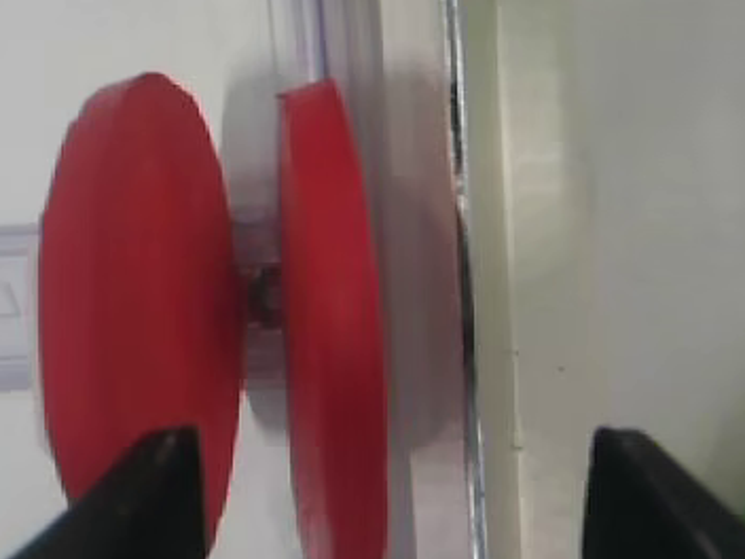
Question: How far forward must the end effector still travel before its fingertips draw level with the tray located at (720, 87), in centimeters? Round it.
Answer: Roughly 9 centimeters.

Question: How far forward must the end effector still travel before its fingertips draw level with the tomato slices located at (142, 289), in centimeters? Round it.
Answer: Roughly 3 centimeters.

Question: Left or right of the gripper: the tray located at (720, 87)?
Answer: Right.

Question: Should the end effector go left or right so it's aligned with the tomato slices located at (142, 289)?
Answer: Left.

